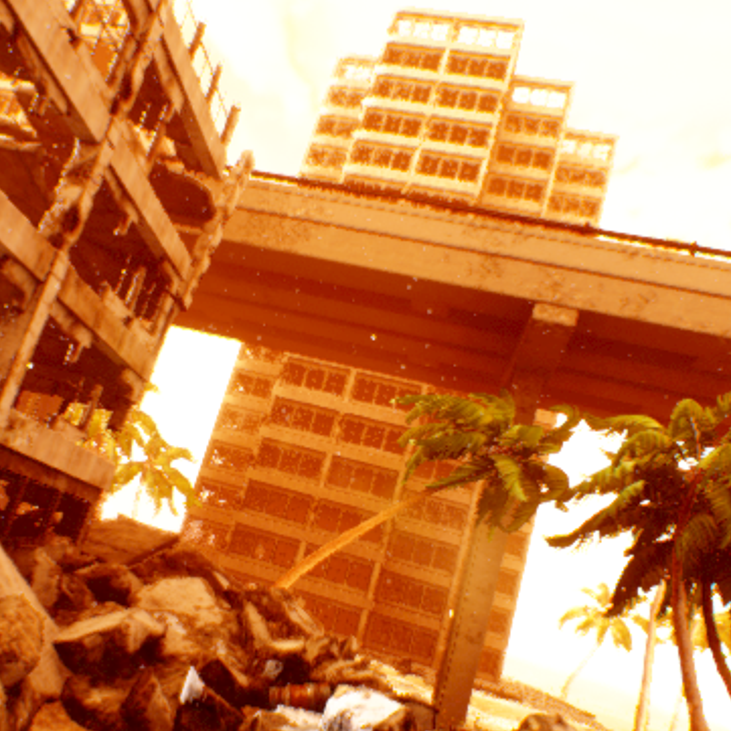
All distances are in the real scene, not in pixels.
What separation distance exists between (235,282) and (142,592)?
22.2m

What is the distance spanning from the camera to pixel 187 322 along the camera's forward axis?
128 ft

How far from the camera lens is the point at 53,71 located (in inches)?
443

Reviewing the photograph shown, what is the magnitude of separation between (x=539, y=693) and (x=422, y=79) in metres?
48.9

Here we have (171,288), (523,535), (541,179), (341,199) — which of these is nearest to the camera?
(171,288)

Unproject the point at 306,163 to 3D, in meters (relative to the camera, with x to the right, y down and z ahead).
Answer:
(-5.26, -16.73, 57.56)

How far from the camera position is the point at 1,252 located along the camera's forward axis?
430 inches

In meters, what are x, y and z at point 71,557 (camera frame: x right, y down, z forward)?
(-5.96, 3.89, 12.24)

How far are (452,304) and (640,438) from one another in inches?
459

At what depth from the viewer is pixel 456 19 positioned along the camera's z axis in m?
55.2

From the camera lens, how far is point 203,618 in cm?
1144

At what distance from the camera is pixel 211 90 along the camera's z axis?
57.6 ft

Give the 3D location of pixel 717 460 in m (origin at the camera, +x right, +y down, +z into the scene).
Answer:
(8.80, 2.51, 16.99)

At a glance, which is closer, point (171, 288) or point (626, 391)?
point (171, 288)

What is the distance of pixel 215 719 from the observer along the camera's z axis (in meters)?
6.43

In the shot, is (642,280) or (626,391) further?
(626,391)

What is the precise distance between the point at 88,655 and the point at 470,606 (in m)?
19.8

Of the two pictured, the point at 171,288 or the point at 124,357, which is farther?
the point at 171,288

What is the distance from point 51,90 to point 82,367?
7.47 m

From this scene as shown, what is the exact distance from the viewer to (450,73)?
185ft

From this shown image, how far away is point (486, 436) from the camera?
789 inches

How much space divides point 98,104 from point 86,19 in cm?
5080

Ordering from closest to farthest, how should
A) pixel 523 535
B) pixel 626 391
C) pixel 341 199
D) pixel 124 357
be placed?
pixel 124 357, pixel 341 199, pixel 626 391, pixel 523 535
